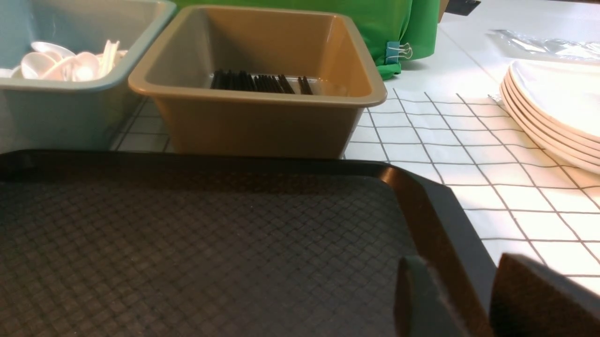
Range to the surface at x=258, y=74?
63.9 centimeters, roughly.
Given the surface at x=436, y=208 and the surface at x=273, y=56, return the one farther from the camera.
The surface at x=273, y=56 sits farther back.
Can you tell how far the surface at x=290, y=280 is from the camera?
Roughly 30.9 centimeters.
